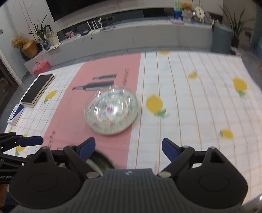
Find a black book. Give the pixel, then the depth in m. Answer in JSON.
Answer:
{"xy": [37, 88], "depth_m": 0.498}

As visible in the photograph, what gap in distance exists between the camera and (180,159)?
0.236ft

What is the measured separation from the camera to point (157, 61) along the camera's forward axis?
1.518ft

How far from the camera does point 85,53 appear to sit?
150.4 centimetres

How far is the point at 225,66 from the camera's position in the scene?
1.265 ft

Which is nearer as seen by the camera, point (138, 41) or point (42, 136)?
point (42, 136)

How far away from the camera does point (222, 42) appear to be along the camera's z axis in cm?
90.6

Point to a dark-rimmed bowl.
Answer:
(98, 162)

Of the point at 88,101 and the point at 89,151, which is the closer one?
the point at 89,151

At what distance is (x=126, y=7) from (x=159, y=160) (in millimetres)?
1712

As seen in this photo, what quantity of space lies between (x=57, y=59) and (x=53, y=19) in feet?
2.263

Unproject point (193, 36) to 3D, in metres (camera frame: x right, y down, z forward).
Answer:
(0.775, -0.898, 1.138)

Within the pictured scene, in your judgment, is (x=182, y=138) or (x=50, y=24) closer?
(x=182, y=138)

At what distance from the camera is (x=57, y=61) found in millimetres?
1606

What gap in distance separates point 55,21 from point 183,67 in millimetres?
2001

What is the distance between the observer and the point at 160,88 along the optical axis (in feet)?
1.207

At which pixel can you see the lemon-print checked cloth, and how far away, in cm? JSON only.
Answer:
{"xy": [188, 106], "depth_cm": 31.1}

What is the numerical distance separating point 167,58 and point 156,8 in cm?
134.0

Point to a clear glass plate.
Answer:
[111, 113]

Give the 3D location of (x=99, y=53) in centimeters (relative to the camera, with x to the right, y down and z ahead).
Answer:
(-40.6, -76.2, 150.5)

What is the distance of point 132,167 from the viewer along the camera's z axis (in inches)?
9.69
